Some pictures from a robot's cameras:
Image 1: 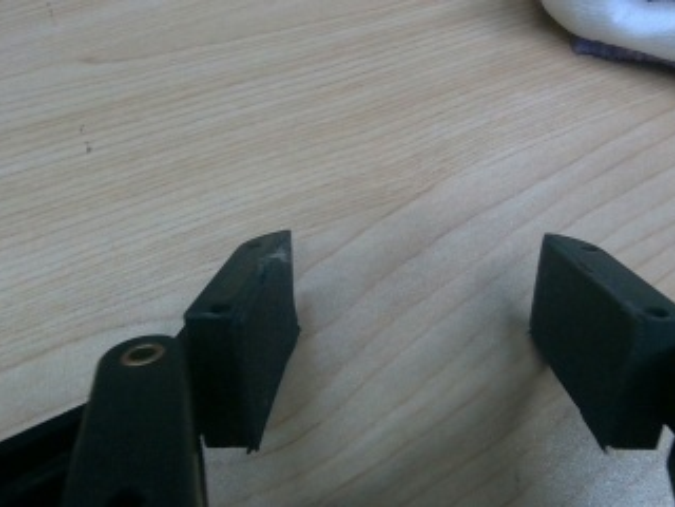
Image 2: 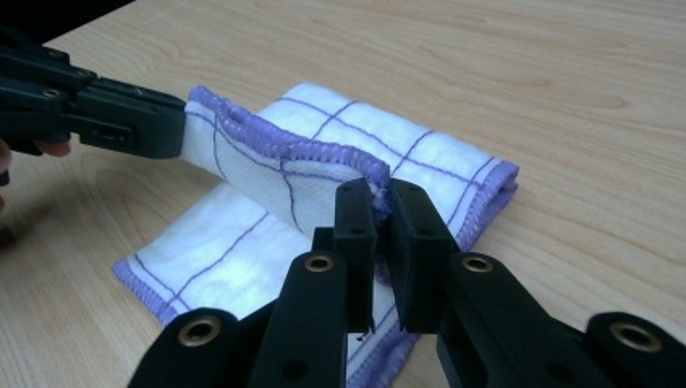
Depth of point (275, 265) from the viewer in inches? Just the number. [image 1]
3.2

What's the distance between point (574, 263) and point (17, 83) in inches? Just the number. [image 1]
6.7

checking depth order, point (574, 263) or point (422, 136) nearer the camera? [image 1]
point (574, 263)

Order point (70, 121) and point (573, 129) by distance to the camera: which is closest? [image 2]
point (70, 121)

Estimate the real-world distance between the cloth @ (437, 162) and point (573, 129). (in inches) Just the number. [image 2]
3.2

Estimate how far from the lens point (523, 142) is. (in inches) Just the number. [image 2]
7.7

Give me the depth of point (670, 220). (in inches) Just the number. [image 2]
6.0

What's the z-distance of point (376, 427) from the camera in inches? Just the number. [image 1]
3.7

